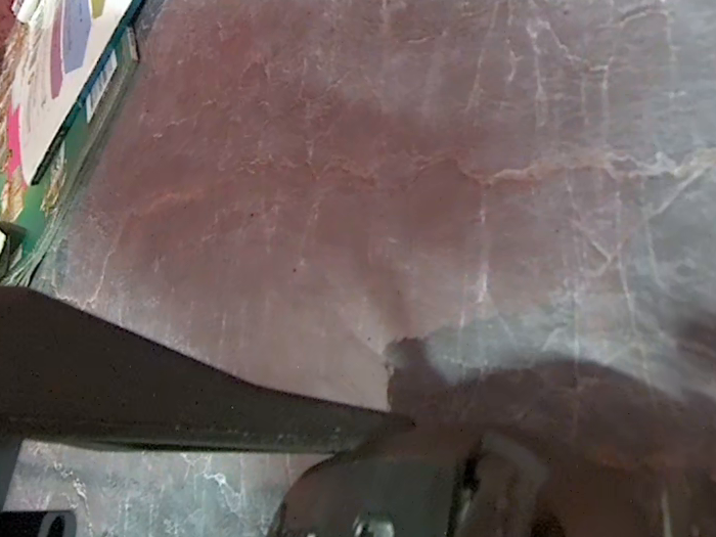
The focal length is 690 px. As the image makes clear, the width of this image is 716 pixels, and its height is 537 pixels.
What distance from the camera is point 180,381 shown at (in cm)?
14.9

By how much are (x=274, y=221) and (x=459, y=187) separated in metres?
0.090

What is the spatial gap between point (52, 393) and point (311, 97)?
0.114 m

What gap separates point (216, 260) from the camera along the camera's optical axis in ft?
0.894

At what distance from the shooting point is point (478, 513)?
0.293 feet

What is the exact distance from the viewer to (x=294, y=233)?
0.229m

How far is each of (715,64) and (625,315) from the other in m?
0.046

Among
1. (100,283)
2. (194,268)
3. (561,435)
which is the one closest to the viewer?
(561,435)

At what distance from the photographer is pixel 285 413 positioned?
151 millimetres

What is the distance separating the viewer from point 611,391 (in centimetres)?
12.5

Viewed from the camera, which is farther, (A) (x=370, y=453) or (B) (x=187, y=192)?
(B) (x=187, y=192)

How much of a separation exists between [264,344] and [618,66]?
14.4 centimetres

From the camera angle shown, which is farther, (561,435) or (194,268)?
(194,268)

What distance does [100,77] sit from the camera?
40.9 centimetres

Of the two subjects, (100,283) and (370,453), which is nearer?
(370,453)

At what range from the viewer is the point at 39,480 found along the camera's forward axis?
15.53 inches

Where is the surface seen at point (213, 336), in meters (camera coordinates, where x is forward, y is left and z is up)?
(0.267, 0.043, -0.018)

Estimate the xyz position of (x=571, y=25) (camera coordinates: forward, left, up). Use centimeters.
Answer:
(13.8, -4.4, 4.8)

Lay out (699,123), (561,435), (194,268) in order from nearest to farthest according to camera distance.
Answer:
(699,123) < (561,435) < (194,268)

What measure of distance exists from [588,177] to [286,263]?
117mm

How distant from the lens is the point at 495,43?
0.158 meters

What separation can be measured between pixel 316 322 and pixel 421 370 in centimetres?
4.9

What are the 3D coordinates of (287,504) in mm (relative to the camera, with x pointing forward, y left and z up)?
(164, 11, -43)
